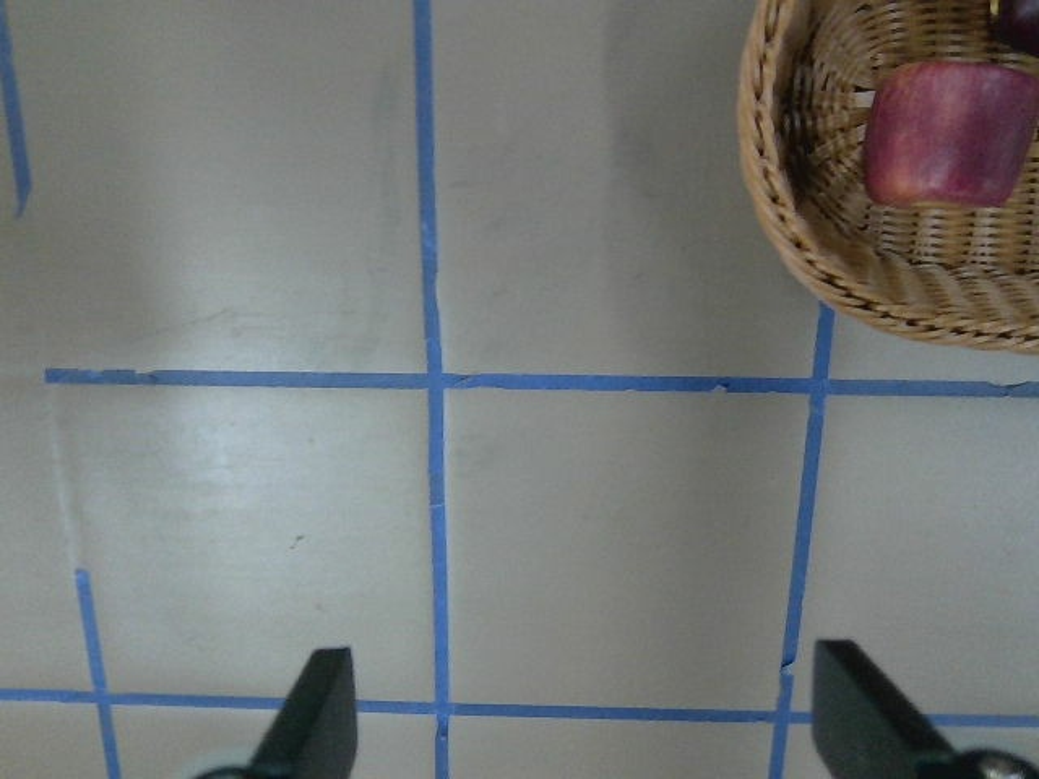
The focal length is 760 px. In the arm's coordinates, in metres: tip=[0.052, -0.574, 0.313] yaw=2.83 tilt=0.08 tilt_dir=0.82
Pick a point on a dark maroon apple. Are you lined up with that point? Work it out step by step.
Dark maroon apple: pixel (950, 129)
Going straight down, the gripper lands at: (560, 390)
Offset right in the image ≈ 0.180 m
Offset up in the image ≈ 0.136 m
Image right, in the arm's axes = (cos(yaw), sin(yaw)) = (cos(2.83), sin(2.83)) = (-0.952, 0.307)
Image up, in the arm's axes = (-sin(yaw), cos(yaw)) = (-0.307, -0.952)
Move = offset right × image right + offset up × image up = 0.180 × (-0.952, 0.307) + 0.136 × (-0.307, -0.952) = (-0.213, -0.074) m
New position = tip + move = (0.052, -0.574) + (-0.213, -0.074) = (-0.161, -0.648) m
Length of the move = √((-0.213)² + (-0.074)²) = 0.225 m
Lined up (within 0.02 m)? 0.225 ≥ 0.02, so no
